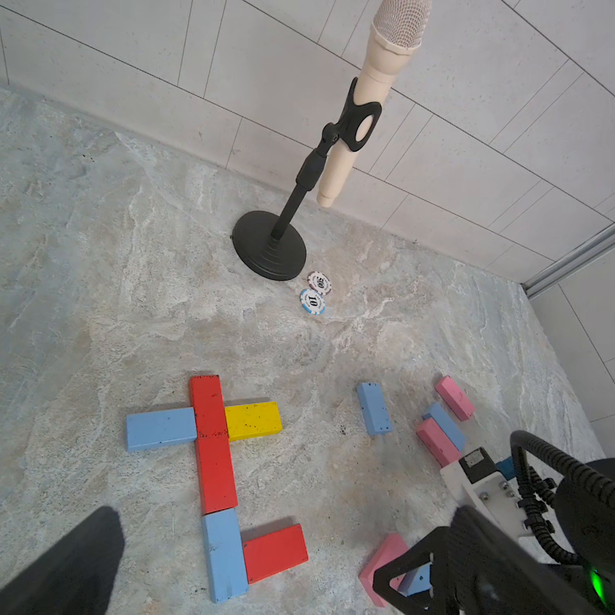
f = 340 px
Gripper needs to face the red block at x=275, y=552. What's the shift across and up/down (centimeters)? left 1.0; down 22.1
How far must you still advance to be level with the light blue block at x=370, y=393 (centimeters)? Leave out the unit. 29.1
I need to line up with the light blue block at x=370, y=393. How far sideways (centimeters)? right 10.8
